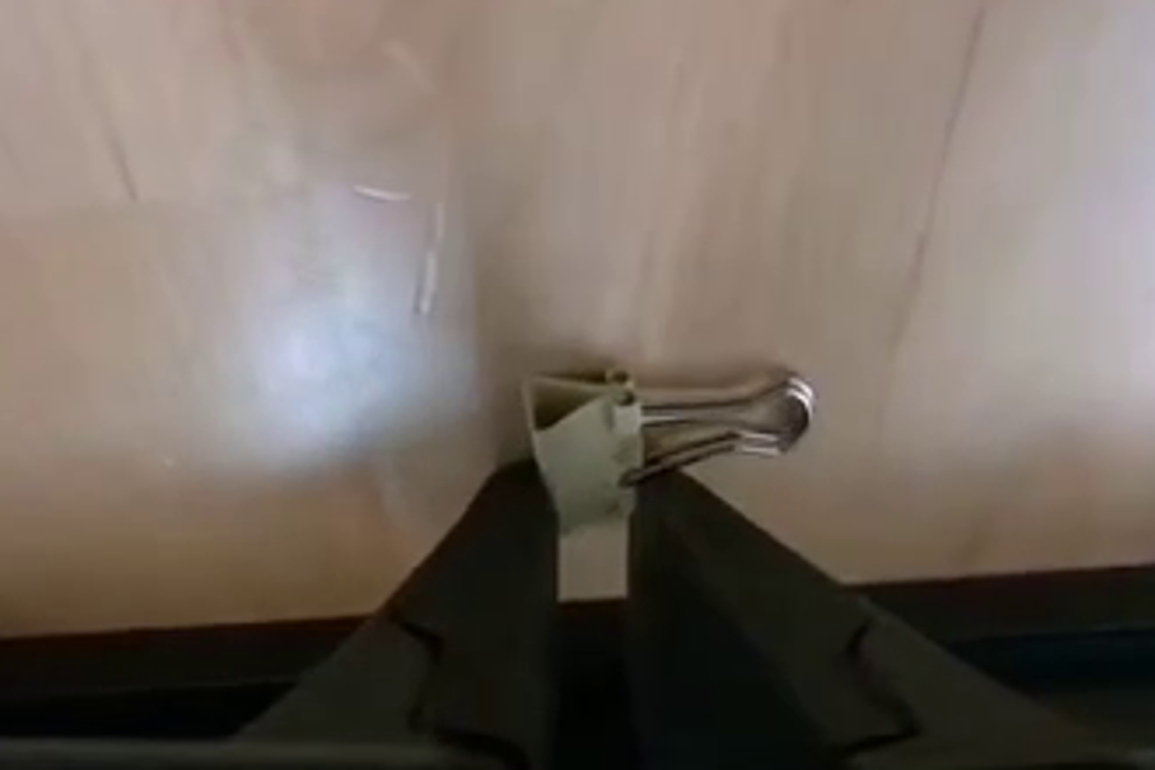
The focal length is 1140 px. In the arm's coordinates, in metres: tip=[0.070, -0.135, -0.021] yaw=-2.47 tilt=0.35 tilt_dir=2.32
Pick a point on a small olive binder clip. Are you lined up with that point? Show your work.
Small olive binder clip: pixel (593, 421)
Going straight down, the gripper lands at: (552, 512)
Error right in the image: about 0.002 m
Error up in the image: about 0.016 m
Image right, in the arm's axes = (cos(yaw), sin(yaw)) = (cos(-2.47), sin(-2.47)) = (-0.783, -0.622)
Image up, in the arm's axes = (-sin(yaw), cos(yaw)) = (0.622, -0.783)
Move = error right * image right + error up * image up = 0.002 * (-0.783, -0.622) + 0.016 * (0.622, -0.783) = (0.008, -0.014) m
New position = tip + move = (0.070, -0.135) + (0.008, -0.014) = (0.078, -0.149) m
Length of the move = sqrt(0.008^2 + (-0.014)^2) = 0.016 m
Lined up (within 0.02 m)? 0.016 < 0.02, so yes
